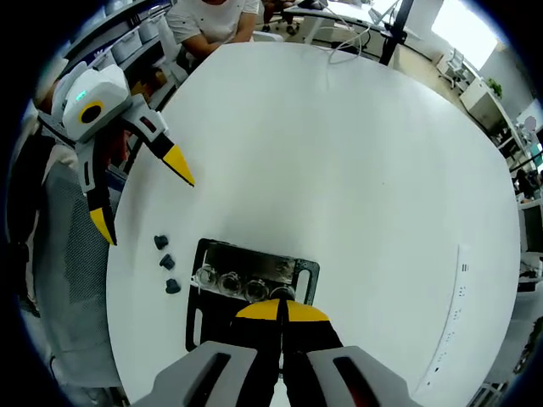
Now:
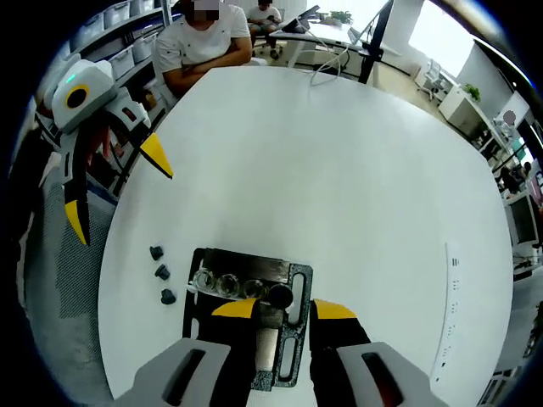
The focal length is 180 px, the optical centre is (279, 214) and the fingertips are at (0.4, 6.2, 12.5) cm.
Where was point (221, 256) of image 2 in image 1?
[225, 253]
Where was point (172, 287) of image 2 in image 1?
[177, 277]
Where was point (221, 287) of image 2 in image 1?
[223, 284]
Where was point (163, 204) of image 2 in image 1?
[168, 192]
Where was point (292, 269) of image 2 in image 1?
[298, 265]
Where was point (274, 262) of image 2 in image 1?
[279, 261]
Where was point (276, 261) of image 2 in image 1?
[281, 260]
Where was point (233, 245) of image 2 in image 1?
[238, 238]
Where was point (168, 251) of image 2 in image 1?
[173, 240]
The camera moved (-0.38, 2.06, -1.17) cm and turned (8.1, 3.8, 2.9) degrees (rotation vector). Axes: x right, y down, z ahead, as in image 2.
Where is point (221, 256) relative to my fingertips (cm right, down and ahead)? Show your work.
In image 1: (225, 253)
Lens distortion: small
Corrected for the turn = (225, 253) rotated by (-8.1, -3.8, -2.9) degrees = (212, 285)
Disparity in y = 285 − 256 = 29 px
Pixels from centre = 285 − 214 = 71 px
Depth = (focal length × move down − pixels from centre × move ahead) ÷ disparity = (180 × 2.06 − 71 × (-1.17)) ÷ 29 = (370.8 − (-83.07)) ÷ 29 = 453.87 ÷ 29 = 15.7 cm
Right of the camera ≈ -5.3 cm
Down from the camera ≈ 3.8 cm
Offset = (right, down, depth) − fingertips = (-5.3, 3.8, 15.7) − (0.4, 6.2, 12.5) = (-5.7, -2.4, 3.2) cm
If I closed now, would that point be between the fingertips? no
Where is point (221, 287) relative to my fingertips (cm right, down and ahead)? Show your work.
In image 1: (223, 284)
Lens distortion: small
Corrected for the turn = (223, 284) rotated by (-8.1, -3.8, -2.9) degrees = (210, 321)
Disparity in y = 321 − 287 = 34 px
Pixels from centre = 321 − 214 = 107 px
Depth = (focal length × move down − pixels from centre × move ahead) ÷ disparity = (180 × 2.06 − 107 × (-1.17)) ÷ 34 = (370.8 − (-125.19)) ÷ 34 = 495.99 ÷ 34 = 14.6 cm
Right of the camera ≈ -5.1 cm
Down from the camera ≈ 6.5 cm
Offset = (right, down, depth) − fingertips = (-5.1, 6.5, 14.6) − (0.4, 6.2, 12.5) = (-5.5, 0.3, 2.1) cm
If I closed now, would that point be between the fingertips? no
